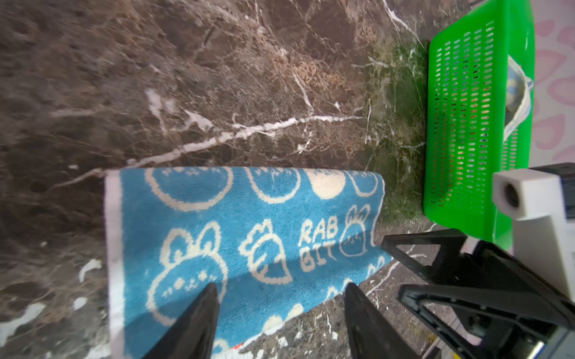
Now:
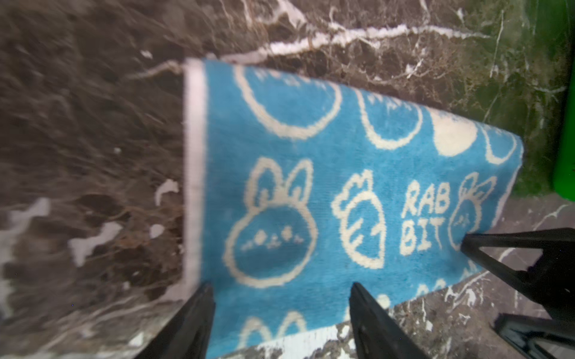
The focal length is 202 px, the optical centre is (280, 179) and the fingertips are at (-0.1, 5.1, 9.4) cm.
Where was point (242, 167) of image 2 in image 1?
[155, 239]
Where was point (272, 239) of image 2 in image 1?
[190, 283]
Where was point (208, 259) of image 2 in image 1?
[130, 309]
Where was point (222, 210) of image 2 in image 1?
[141, 271]
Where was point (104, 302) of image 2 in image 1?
out of view
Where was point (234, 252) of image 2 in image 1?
[155, 298]
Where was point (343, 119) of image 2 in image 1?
[238, 190]
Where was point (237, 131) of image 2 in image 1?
[148, 215]
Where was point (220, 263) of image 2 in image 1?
[142, 310]
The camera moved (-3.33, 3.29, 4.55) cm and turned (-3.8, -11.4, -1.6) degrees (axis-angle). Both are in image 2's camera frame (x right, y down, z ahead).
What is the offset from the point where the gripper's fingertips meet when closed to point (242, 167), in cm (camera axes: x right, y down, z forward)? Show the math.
Same point in image 1: (155, 239)
Lens distortion: small, but non-square pixels can throw off triangulation
Estimated depth ≈ 9.8 cm
Right of the camera = (x - centre x) * depth / focal length = (242 - 280) * 9.8 / 202 = -1.8 cm
Down from the camera = (y - centre y) * depth / focal length = (167 - 179) * 9.8 / 202 = -0.6 cm
From the fingertips = (right, down, depth) - fingertips = (-1.8, -0.6, 9.8) - (-0.1, 5.1, 9.4) = (-1.7, -5.7, 0.4) cm
Between the fingers? no
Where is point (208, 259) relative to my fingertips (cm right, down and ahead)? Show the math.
Same point in image 1: (130, 309)
Lens distortion: small, but non-square pixels can throw off triangulation
Estimated depth ≈ 10.1 cm
Right of the camera ≈ -3.6 cm
Down from the camera ≈ 3.8 cm
From the fingertips = (right, down, depth) - fingertips = (-3.6, 3.8, 10.1) - (-0.1, 5.1, 9.4) = (-3.5, -1.3, 0.7) cm
Between the fingers? maybe
